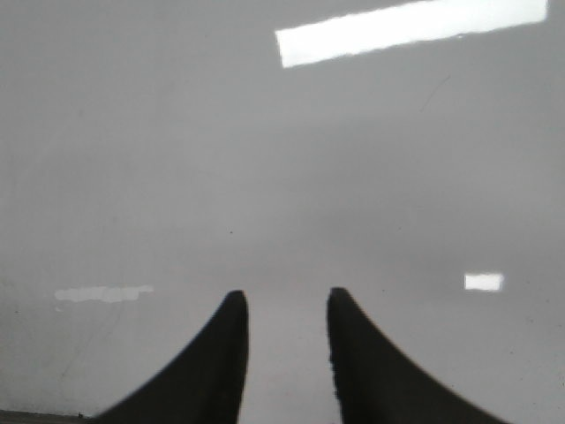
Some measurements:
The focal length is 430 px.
- pixel (x=198, y=181) z-depth: 28.7 centimeters
- direct distance pixel (x=190, y=108)–pixel (x=415, y=120): 14.6 centimeters
- viewer distance to pixel (x=190, y=108): 29.0 centimeters
- lens-to-pixel (x=213, y=193) distance: 28.4 centimeters
- pixel (x=175, y=196) range from camera: 29.0 centimeters
